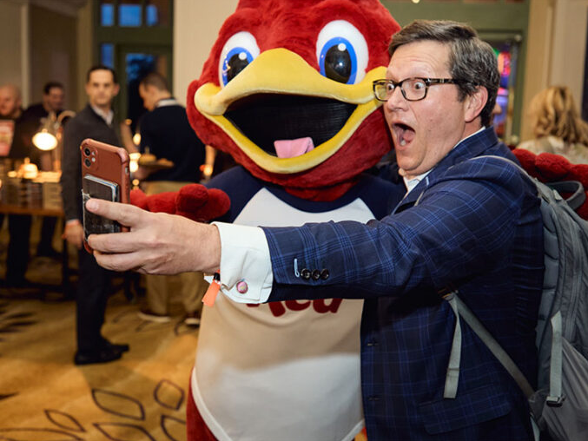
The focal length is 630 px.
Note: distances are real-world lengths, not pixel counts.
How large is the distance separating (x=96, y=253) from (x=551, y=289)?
35.0 inches

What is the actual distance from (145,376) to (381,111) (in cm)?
232

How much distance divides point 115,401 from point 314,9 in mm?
2225

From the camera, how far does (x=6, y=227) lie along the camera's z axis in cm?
802

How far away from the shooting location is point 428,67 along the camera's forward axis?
1.26 meters

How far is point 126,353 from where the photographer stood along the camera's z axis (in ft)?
12.1

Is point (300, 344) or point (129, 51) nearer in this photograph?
point (300, 344)

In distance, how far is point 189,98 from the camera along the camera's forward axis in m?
1.74

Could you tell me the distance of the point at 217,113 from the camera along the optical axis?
1594 mm

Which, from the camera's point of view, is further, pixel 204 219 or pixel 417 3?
pixel 417 3

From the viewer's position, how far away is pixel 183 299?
13.9ft

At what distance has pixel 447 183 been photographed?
3.67 feet

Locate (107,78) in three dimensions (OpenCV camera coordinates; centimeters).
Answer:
(-103, -78, 348)

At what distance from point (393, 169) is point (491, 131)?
56cm

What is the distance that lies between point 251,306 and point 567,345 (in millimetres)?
744

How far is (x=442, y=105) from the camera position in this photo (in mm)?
1262

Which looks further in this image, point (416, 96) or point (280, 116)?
point (280, 116)

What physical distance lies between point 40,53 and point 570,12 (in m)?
7.03

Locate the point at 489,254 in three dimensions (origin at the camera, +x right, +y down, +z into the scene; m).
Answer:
(0.35, 0.06, 1.11)

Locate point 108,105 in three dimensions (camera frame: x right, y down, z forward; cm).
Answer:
(-99, -61, 337)

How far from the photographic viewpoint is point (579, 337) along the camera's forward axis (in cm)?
128

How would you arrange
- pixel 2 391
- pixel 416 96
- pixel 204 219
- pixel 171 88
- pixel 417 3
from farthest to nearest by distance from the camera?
pixel 171 88
pixel 417 3
pixel 2 391
pixel 204 219
pixel 416 96

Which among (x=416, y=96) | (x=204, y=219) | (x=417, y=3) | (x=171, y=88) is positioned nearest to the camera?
(x=416, y=96)
